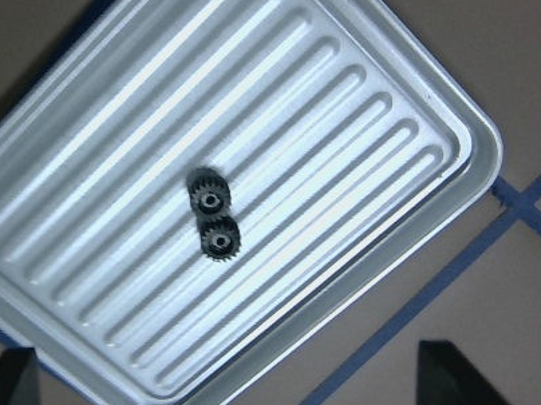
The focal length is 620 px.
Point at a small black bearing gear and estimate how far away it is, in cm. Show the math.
Position in the image: (221, 235)
Endpoints: (218, 218), (222, 260)
Size in pixels = sqrt((222 - 218)^2 + (260 - 218)^2) = 42 px
Real size: about 2.2 cm
Distance from the camera = focal length * real size / size in pixels = 620 * 2.2 / 42 = 32.5 cm
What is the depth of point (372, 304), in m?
0.35
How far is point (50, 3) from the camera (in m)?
0.30
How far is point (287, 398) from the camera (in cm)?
36.8
